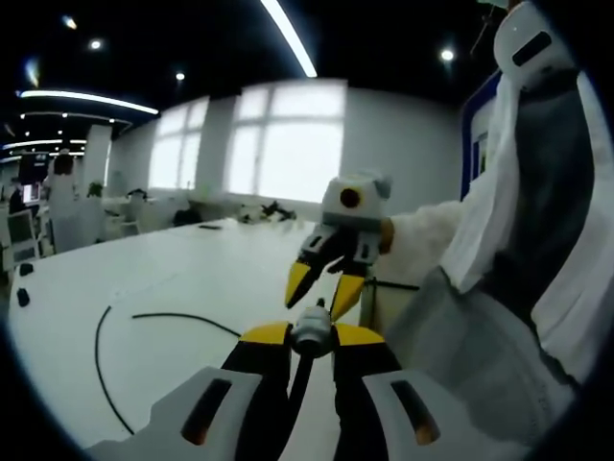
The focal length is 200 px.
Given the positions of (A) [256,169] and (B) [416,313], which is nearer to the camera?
(B) [416,313]

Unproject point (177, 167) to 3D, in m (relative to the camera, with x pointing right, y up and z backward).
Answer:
(-2.204, 1.080, -2.753)

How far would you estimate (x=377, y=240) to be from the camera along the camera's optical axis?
0.233 m

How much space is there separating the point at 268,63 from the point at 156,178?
2745 millimetres

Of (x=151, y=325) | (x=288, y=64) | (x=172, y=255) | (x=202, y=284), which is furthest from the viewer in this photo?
(x=288, y=64)

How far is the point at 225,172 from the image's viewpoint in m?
2.594

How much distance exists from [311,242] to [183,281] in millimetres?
511

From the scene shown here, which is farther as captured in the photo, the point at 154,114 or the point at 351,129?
the point at 154,114

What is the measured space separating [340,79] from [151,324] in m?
2.904

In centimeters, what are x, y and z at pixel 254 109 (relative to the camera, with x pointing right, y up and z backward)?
(-76.3, 170.4, -236.7)

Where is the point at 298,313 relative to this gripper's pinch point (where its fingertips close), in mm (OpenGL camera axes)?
(-32, -150, -376)

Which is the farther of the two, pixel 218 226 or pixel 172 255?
pixel 218 226

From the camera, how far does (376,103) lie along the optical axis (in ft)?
6.667

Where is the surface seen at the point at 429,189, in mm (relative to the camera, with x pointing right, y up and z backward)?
(1416, 505, -2076)

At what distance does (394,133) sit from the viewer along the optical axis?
206.1 centimetres

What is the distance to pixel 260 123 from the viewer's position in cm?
238.8

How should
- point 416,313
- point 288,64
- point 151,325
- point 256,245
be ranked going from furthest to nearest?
point 288,64 → point 256,245 → point 151,325 → point 416,313

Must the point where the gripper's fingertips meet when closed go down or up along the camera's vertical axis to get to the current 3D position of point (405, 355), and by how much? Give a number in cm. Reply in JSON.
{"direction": "down", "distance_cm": 11.8}

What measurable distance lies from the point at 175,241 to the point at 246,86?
261.8 centimetres

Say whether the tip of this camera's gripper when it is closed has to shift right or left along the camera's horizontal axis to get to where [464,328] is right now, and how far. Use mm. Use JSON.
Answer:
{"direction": "right", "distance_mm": 174}

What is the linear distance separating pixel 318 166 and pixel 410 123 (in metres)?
1.278

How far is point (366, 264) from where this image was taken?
0.203 meters

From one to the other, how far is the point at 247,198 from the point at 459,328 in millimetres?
2672

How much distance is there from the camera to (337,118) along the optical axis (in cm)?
219.8

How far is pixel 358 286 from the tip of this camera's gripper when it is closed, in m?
0.076

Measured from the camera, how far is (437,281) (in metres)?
0.247

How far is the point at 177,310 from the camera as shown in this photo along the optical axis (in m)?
0.392
